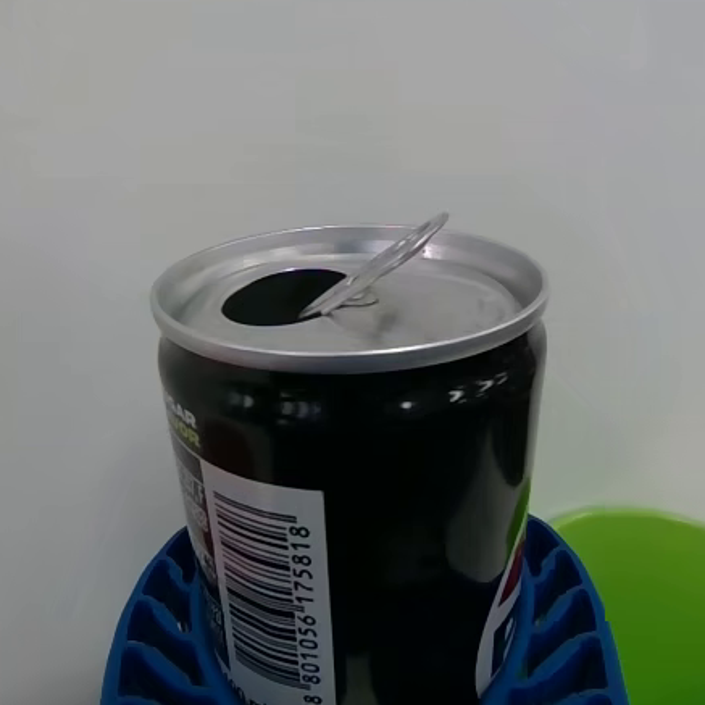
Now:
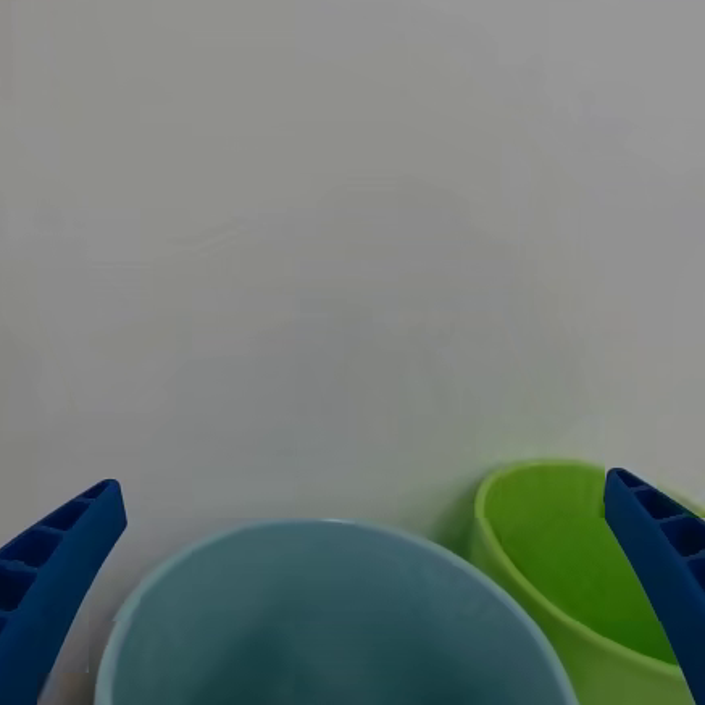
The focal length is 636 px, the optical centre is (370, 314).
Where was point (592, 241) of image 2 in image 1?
[646, 251]
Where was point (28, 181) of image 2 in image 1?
out of view
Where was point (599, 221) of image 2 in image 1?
[653, 226]
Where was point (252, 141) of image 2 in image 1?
[147, 190]
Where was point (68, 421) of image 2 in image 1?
out of view
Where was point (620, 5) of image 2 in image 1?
out of view
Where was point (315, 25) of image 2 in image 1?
[216, 18]
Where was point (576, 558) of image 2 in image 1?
[648, 628]
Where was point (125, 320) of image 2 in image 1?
[9, 442]
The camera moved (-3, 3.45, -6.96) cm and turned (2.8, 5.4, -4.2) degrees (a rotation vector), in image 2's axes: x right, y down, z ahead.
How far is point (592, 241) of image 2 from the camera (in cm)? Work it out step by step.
Match in image 1: (646, 251)
Lens distortion: small
Without the rotation = (646, 251) rotated by (-2.8, -5.4, 4.2) degrees = (579, 301)
Disparity in y = 301 - 241 = 60 px
Pixels from centre = 301 - 314 = -13 px
Depth = (focal length × move down - pixels from centre × move ahead) / disparity = (636 × 3.45 - (-13) × (-6.96)) / 60 = (2194.2 - 90.48) / 60 = 2103.72 / 60 = 35.1 cm
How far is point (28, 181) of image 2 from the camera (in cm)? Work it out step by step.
Match in image 1: out of view, so can't triangulate
Depth by eye ≈ 20.5 cm
